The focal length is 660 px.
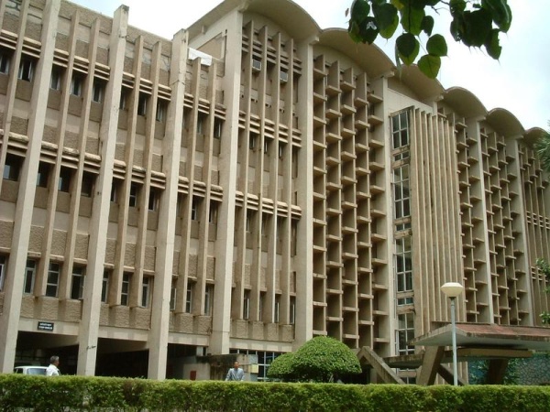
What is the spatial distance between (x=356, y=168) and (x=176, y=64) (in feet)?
40.9

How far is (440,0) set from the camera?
13.6 ft

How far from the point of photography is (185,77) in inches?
1238

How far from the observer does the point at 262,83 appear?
3416 cm

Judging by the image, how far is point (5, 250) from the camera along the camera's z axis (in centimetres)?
2448

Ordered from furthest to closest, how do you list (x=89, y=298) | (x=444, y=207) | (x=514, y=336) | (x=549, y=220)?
(x=549, y=220)
(x=444, y=207)
(x=89, y=298)
(x=514, y=336)

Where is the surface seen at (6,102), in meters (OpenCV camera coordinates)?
(-10.31, -4.00, 25.53)

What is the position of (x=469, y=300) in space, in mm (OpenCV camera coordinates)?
(12163, 5924, 41469)

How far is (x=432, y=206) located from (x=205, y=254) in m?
15.6

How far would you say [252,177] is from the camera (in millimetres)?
33188

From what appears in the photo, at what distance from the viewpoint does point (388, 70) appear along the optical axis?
40188 mm

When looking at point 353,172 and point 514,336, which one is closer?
point 514,336

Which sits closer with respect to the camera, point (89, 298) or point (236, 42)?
point (89, 298)

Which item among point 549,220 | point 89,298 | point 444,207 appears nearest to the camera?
point 89,298

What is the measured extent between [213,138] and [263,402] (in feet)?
61.3

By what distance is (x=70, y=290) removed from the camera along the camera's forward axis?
25.9 m

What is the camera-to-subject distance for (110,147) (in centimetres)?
2775

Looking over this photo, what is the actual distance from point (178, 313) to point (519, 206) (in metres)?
30.4

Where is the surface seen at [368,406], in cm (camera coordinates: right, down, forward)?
(217, 470, 1551)

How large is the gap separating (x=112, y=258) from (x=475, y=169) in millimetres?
28094

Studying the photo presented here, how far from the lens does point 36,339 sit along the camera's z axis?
89.5 feet

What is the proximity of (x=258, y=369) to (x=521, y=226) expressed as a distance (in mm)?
27562
